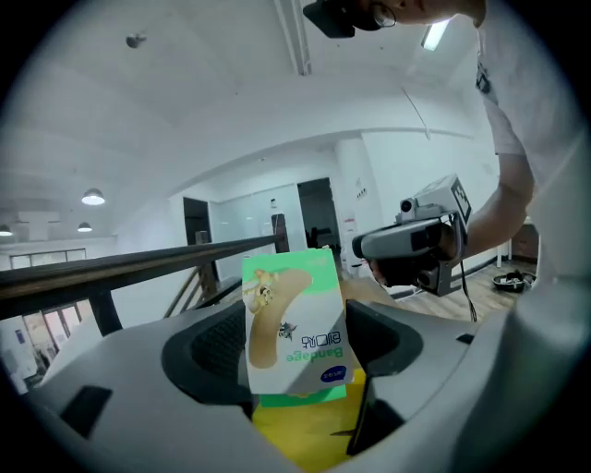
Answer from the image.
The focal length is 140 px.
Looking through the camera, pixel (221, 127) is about 192 centimetres away.
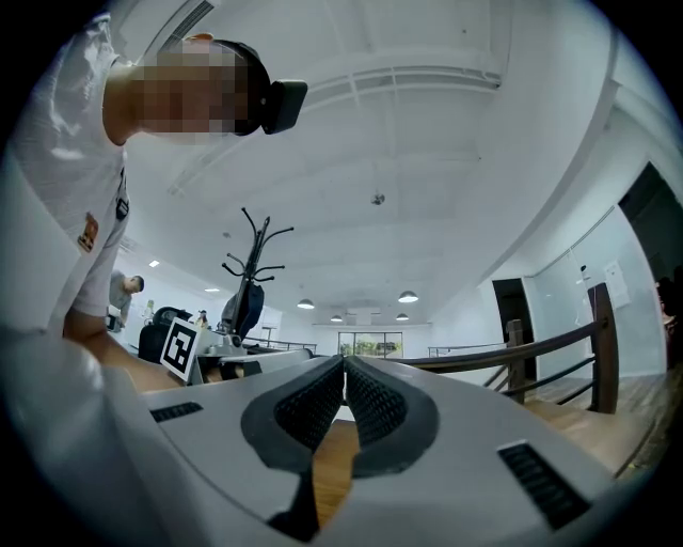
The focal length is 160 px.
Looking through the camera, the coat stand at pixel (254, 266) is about 86 centimetres away.
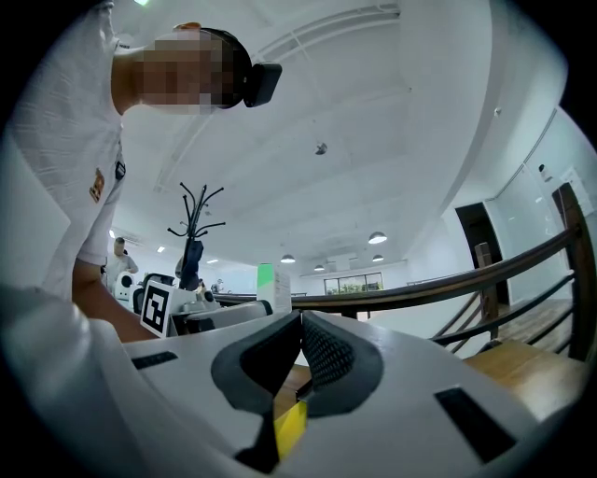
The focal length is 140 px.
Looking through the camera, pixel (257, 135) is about 243 centimetres away.
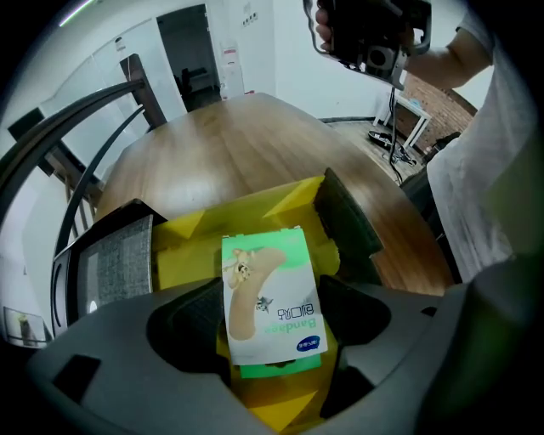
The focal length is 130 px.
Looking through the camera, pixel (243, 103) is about 35 centimetres away.
